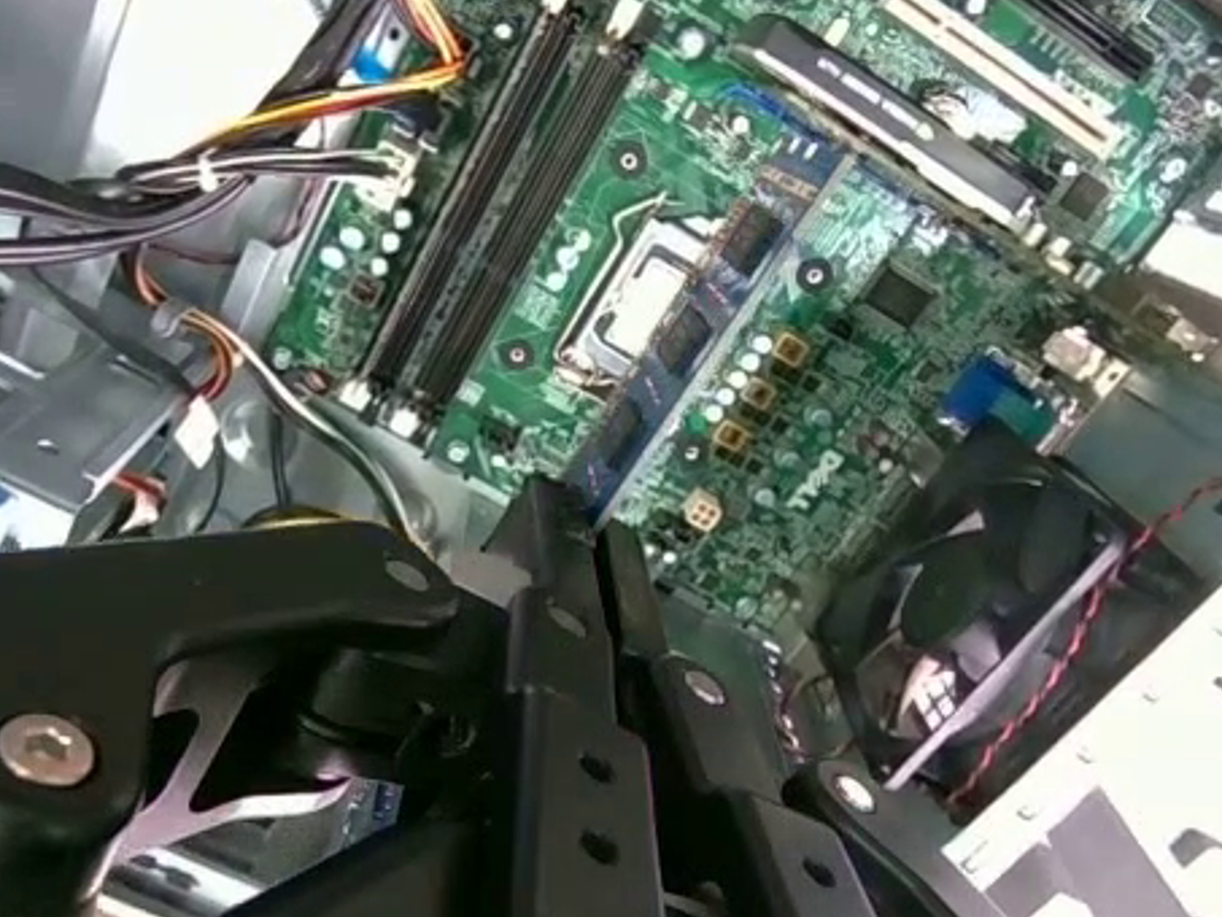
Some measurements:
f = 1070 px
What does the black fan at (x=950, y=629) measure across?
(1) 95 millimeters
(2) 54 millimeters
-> 1
